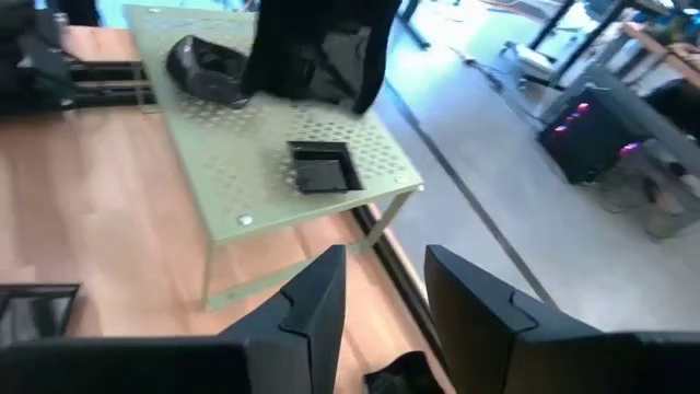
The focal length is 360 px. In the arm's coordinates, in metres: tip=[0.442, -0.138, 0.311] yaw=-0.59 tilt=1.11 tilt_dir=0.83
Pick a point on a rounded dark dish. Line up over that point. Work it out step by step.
Rounded dark dish: at (208, 67)
Going straight down, the gripper lands: below the image
Gap right in the image ≈ -0.128 m
Gap up in the image ≈ 0.270 m
Image right, in the arm's axes = (cos(yaw), sin(yaw)) = (cos(-0.59), sin(-0.59)) = (0.831, -0.556)
Image up, in the arm's axes = (-sin(yaw), cos(yaw)) = (0.556, 0.831)
Move = gap right × image right + gap up × image up = -0.128 × (0.831, -0.556) + 0.270 × (0.556, 0.831) = (0.044, 0.296) m
Goal = tip + move = (0.442, -0.138) + (0.044, 0.296) = (0.486, 0.158) m
Length of the move = √(0.044² + 0.296²) = 0.299 m
Lined up before moving (within 0.02 m)? 0.299 ≥ 0.02, so no
